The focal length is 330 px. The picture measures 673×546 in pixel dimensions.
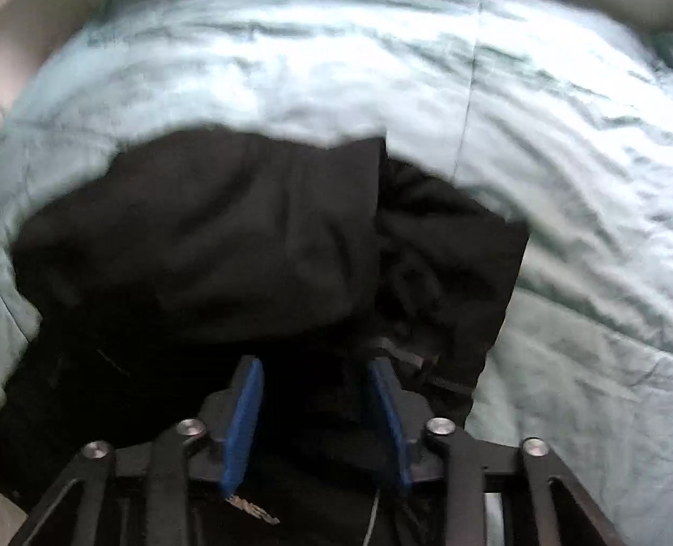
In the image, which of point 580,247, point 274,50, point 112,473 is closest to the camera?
point 112,473

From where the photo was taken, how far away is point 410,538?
6.89 inches

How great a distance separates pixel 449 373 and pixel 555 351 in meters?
0.116

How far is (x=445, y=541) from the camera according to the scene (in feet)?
0.139

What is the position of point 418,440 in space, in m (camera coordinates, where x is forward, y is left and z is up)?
(0.074, -0.022, -0.042)

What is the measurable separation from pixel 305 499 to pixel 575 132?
48.6cm

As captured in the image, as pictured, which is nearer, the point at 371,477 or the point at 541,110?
the point at 371,477

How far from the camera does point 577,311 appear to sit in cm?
24.0

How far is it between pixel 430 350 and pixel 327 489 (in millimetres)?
125

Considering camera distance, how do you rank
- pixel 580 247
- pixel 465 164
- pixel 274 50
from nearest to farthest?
pixel 580 247
pixel 465 164
pixel 274 50

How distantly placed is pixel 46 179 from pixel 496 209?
68.3cm

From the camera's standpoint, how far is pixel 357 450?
20.2cm

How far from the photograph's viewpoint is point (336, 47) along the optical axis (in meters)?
0.414

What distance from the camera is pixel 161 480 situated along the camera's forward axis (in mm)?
54

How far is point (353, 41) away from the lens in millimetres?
416

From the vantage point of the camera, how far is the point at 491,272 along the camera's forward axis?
220mm

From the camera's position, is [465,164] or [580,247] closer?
[580,247]

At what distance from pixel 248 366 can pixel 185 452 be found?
0.140 feet

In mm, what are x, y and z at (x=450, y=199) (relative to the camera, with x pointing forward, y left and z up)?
(247, -91, 58)

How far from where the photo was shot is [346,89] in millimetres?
380

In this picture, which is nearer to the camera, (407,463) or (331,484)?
(407,463)

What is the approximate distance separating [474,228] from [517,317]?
0.089 metres

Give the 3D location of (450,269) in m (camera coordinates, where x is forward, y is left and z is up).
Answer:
(0.226, -0.082, 0.003)
